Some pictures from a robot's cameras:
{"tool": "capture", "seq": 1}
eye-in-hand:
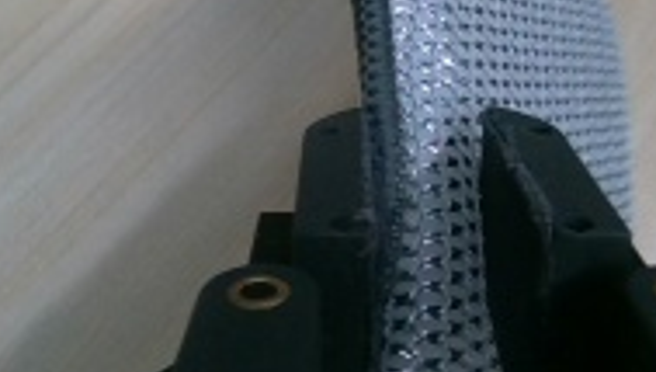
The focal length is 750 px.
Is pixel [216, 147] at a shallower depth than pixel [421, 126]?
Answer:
No
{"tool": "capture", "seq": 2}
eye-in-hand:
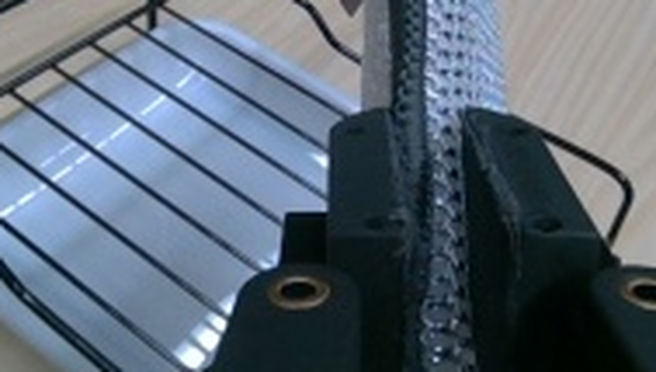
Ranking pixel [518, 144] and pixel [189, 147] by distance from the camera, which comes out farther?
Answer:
Pixel [189, 147]
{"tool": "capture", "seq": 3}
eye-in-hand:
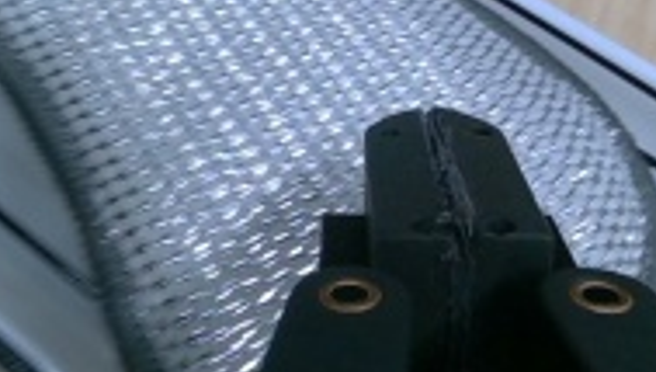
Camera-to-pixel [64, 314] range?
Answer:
149 mm
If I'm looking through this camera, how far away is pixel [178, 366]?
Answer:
93 mm
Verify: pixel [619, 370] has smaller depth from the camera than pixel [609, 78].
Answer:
Yes
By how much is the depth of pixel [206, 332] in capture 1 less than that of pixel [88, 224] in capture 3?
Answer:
55 mm
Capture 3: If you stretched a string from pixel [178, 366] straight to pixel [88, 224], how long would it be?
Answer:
37 mm
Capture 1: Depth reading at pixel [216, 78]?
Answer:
159 mm
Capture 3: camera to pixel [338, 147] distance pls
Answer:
111 mm
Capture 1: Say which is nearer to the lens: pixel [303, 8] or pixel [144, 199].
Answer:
Pixel [144, 199]
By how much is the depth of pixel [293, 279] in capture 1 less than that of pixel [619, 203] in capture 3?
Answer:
48 mm
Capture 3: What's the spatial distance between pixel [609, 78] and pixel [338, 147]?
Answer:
96 mm
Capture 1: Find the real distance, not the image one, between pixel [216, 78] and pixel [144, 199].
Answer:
31 mm
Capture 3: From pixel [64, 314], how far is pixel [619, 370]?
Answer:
115 mm
